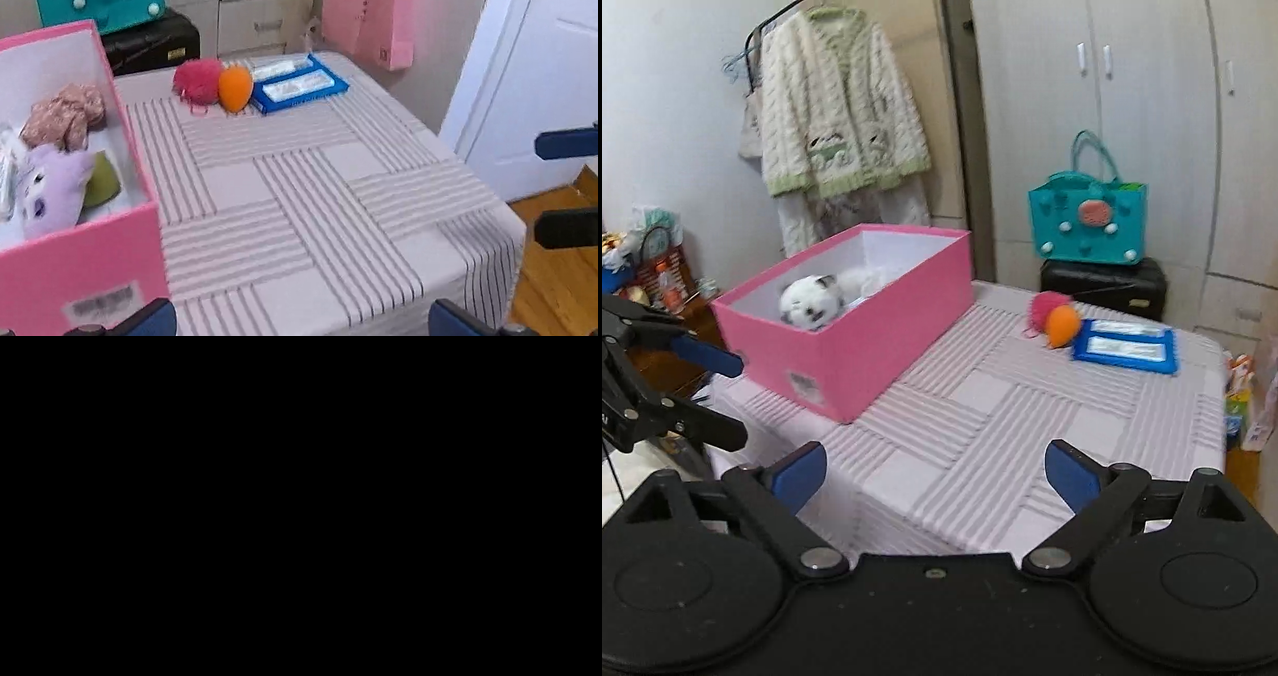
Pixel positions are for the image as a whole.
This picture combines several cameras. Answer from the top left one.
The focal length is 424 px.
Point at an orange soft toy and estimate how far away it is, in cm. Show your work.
Position in the image: (234, 88)
Endpoints: (235, 65), (235, 113)
Apparent size = 113 - 65 = 48 px
True size ~ 5.5 cm
Depth = focal length * true size / apparent size = 424 * 5.5 / 48 = 48.6 cm
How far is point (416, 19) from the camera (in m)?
0.968
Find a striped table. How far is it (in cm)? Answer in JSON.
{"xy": [323, 218], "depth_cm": 37.2}
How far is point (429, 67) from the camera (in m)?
0.992
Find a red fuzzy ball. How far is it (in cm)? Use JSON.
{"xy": [198, 80], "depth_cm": 45.7}
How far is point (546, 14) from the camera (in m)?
0.859
